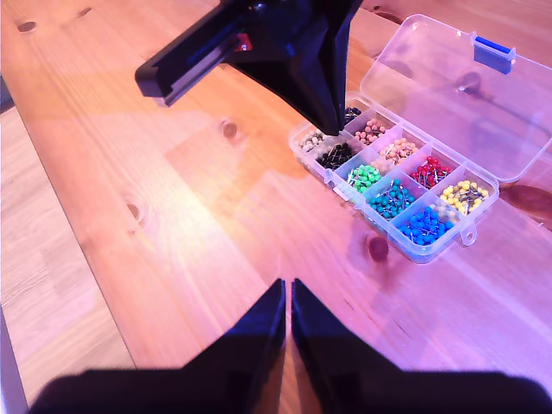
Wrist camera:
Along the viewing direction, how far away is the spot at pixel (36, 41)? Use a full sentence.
The camera sees the spot at pixel (36, 41) at a depth of 48.5 cm.
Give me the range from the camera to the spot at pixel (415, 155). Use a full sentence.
Seen from the camera, the spot at pixel (415, 155) lies at a depth of 24.5 cm.
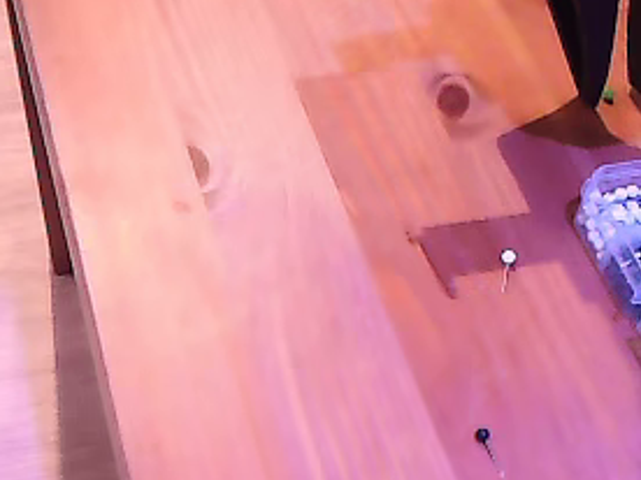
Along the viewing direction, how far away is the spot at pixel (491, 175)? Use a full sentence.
The camera sees the spot at pixel (491, 175) at a depth of 36.0 cm.
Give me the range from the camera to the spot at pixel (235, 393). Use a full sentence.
Seen from the camera, the spot at pixel (235, 393) lies at a depth of 29.3 cm.
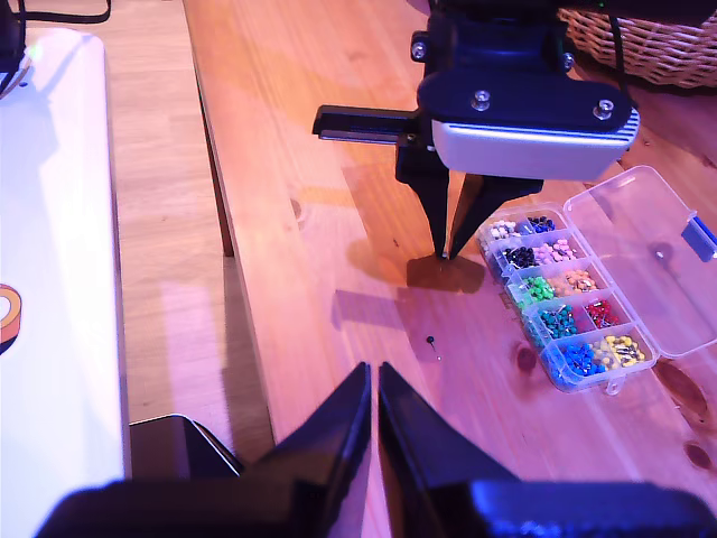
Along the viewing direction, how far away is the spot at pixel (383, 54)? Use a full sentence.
The camera sees the spot at pixel (383, 54) at a depth of 47.9 cm.
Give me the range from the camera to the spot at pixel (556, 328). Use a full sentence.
Seen from the camera, the spot at pixel (556, 328) lies at a depth of 30.5 cm.
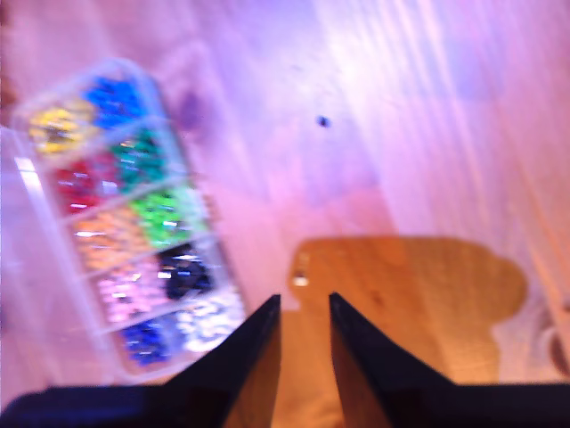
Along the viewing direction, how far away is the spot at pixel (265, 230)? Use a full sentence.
The camera sees the spot at pixel (265, 230) at a depth of 17.3 cm.
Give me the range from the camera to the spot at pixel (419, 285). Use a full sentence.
Seen from the camera, the spot at pixel (419, 285) lies at a depth of 16.5 cm.
